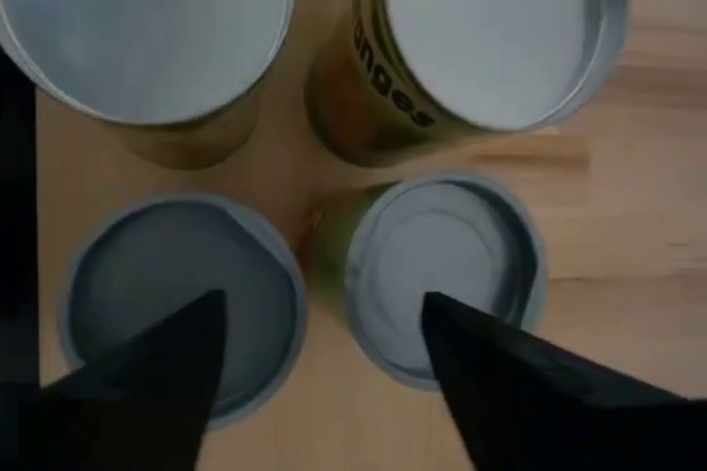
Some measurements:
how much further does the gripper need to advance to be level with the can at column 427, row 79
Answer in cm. 1.5 cm.
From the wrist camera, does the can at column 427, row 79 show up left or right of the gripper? My answer: right.
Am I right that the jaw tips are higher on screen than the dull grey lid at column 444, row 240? No.
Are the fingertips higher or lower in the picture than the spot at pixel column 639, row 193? In the picture, the fingertips appear lower than the spot at pixel column 639, row 193.
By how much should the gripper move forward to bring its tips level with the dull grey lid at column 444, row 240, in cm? Roughly 2.5 cm.
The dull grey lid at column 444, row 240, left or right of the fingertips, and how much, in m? Probably 0.036 m to the right.
